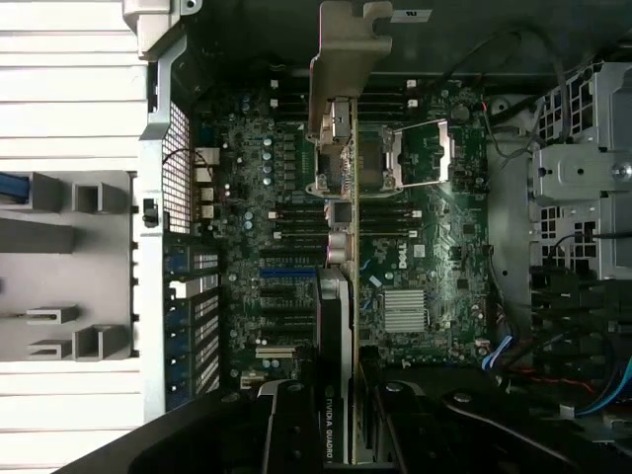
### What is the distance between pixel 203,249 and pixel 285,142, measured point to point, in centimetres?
14.7 cm

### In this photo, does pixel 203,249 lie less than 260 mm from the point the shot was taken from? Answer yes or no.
No

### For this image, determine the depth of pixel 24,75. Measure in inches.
17.1 in

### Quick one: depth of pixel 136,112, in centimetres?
43.2 cm

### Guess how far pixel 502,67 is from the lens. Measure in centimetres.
39.7 cm

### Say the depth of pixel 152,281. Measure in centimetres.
26.1 cm

